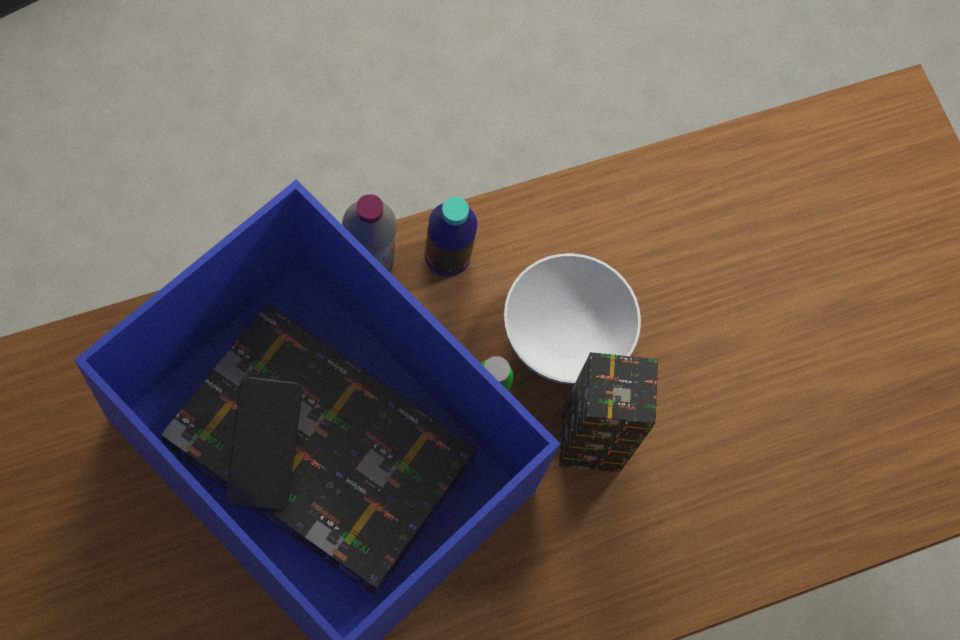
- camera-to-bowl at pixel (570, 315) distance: 178 centimetres.
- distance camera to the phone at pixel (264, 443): 160 centimetres.
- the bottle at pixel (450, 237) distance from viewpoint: 169 centimetres.
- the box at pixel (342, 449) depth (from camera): 164 centimetres.
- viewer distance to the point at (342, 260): 162 centimetres.
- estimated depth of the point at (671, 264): 182 centimetres.
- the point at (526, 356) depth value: 173 centimetres.
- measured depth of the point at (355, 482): 163 centimetres.
